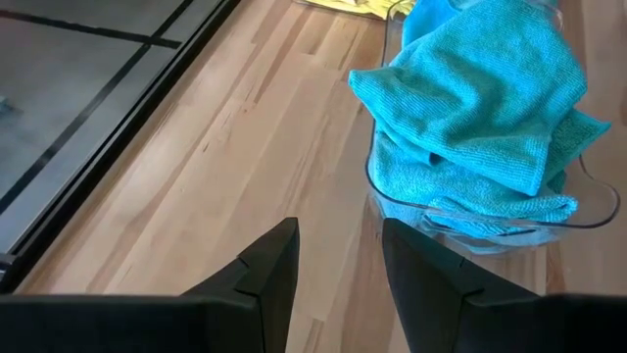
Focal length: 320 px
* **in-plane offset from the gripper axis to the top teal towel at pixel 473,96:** Right: 11.5 cm, then up: 3.2 cm
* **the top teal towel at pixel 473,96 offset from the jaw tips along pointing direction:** 16.2 cm
